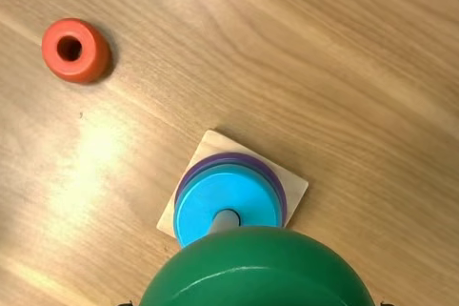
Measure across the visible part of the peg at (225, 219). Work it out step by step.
Actual size ≈ 1.5 cm
Edge pixels: (212, 222), (238, 217)
Apparent size = √((238 − 212)² + (222 − 217)²) = 26 px
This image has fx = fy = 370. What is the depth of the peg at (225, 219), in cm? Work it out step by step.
Distance = focal length × actual size ÷ apparent size = 370 × 1.5 ÷ 26 = 21.3 cm
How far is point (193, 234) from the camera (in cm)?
21.3
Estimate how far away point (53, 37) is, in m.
0.250
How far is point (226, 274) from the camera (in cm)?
7.8
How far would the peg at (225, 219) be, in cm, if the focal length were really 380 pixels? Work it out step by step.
Distance = focal length × actual size ÷ apparent size = 380 × 1.5 ÷ 26 = 21.9 cm
